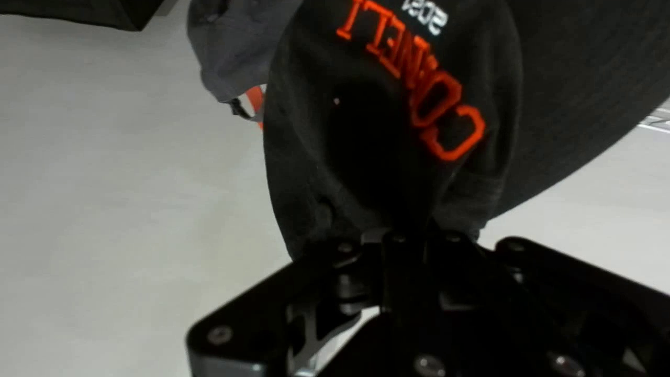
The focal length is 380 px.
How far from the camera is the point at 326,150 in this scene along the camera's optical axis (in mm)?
153

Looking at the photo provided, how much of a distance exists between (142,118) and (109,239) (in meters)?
0.313

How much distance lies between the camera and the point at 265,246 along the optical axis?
2.636 feet

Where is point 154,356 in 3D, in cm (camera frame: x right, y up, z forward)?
(-33.9, -31.1, 71.1)

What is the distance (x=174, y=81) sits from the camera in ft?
3.270

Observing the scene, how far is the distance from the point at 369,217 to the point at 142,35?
1149 mm

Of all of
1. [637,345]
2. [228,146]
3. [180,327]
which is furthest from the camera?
[228,146]

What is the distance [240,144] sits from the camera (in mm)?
907

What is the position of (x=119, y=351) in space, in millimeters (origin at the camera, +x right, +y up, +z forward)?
(-408, -304, 718)

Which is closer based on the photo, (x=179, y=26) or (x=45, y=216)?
(x=45, y=216)

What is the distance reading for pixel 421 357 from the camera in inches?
2.78

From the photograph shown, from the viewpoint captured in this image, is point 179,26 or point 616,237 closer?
point 616,237

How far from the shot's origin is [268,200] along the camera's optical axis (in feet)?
2.777

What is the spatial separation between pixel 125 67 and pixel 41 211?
1.375ft

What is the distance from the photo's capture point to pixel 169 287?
0.775 m

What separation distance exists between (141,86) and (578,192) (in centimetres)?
107.6

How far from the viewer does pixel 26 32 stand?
3.548ft

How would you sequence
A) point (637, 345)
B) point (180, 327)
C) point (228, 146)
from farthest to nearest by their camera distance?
point (228, 146) > point (180, 327) > point (637, 345)

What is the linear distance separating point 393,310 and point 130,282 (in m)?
0.835

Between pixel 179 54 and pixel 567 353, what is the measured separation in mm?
1134

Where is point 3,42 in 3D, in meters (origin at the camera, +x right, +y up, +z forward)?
(-0.932, 0.410, 1.072)

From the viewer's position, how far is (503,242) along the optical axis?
12.5cm
